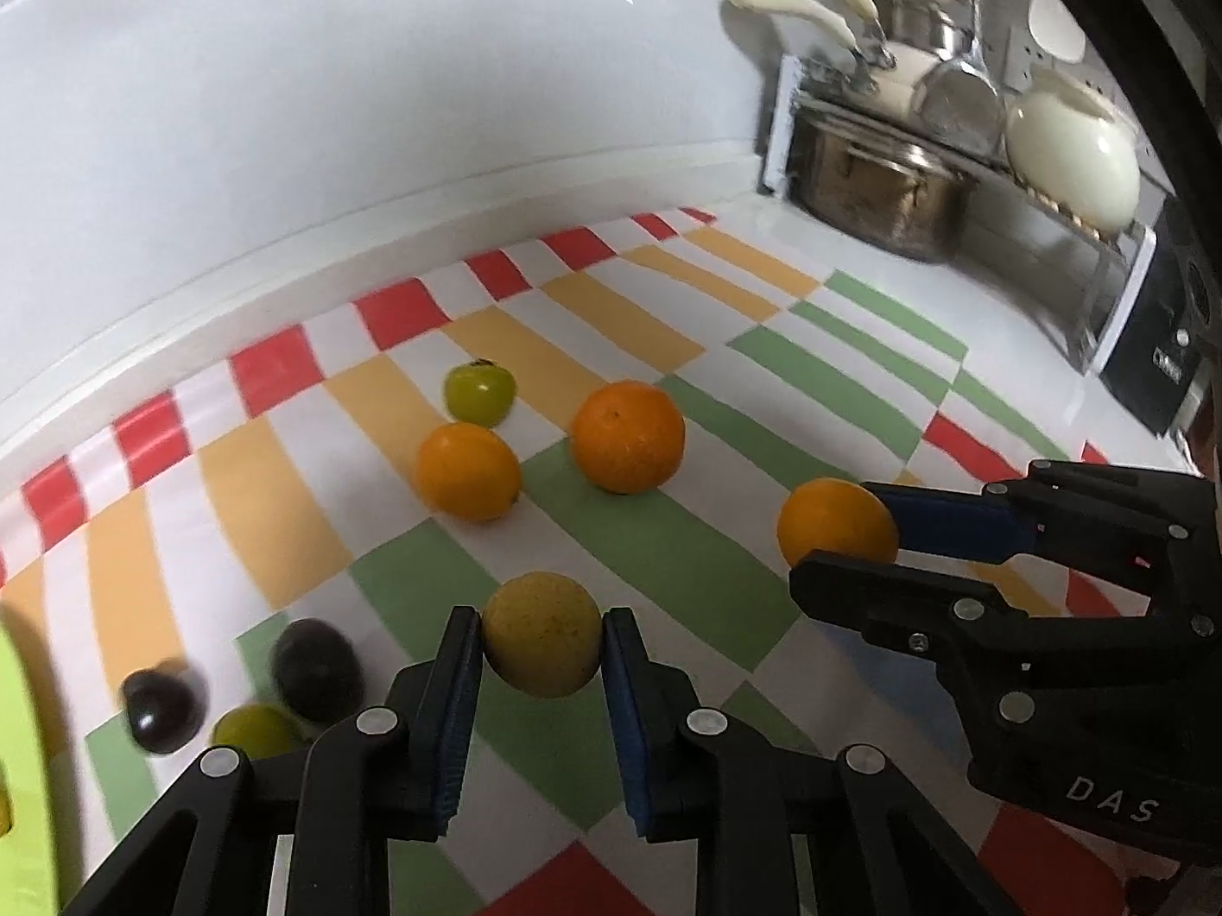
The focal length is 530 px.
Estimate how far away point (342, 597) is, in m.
0.17
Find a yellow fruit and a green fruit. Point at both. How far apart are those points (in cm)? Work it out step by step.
Yellow fruit: pixel (541, 634), depth ~ 11.0 cm
Green fruit: pixel (480, 393), depth ~ 20.6 cm
Offset in the image plane ~ 7.2 cm
Depth offset = 20.6 - 11.0 = 9.6 cm
Total distance = sqrt(offset in the image plane**2 + depth offset**2) = sqrt(7.2**2 + 9.6**2) = 12.0 cm
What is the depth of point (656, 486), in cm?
19.1
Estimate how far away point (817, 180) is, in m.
0.42
